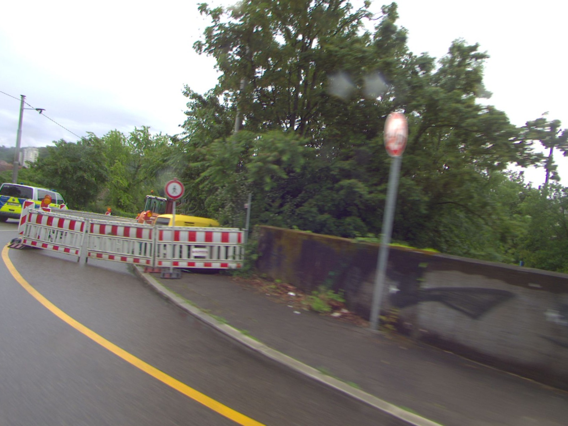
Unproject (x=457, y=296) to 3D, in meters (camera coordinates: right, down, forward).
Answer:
(2.25, 1.04, 4.50)

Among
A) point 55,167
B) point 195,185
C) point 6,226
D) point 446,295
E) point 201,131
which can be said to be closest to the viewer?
point 446,295

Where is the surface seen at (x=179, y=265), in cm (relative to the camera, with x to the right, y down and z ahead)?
(-254, 122, 851)

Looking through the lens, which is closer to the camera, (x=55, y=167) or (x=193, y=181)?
(x=193, y=181)

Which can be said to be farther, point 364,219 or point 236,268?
point 364,219

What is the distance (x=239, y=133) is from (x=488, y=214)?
23.7 feet

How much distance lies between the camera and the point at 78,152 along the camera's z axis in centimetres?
3661

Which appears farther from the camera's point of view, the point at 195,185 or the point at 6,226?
the point at 6,226

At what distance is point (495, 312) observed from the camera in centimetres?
421

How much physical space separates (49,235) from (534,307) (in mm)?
10829

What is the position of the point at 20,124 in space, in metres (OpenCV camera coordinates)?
(-21.42, -6.92, 28.82)

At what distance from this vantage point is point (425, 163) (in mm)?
9860

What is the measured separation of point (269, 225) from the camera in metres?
9.58

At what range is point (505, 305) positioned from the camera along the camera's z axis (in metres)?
4.13

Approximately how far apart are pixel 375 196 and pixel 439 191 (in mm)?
2124

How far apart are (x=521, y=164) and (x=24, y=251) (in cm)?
1400

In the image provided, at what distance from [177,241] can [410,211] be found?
729 cm

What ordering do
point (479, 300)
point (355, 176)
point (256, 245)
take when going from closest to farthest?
point (479, 300) → point (256, 245) → point (355, 176)

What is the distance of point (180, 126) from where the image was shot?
12.8m

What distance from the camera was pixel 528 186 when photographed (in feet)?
192

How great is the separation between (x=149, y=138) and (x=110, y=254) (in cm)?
4648

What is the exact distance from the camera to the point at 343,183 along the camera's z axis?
365 inches

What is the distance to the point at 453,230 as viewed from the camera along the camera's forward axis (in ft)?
37.9
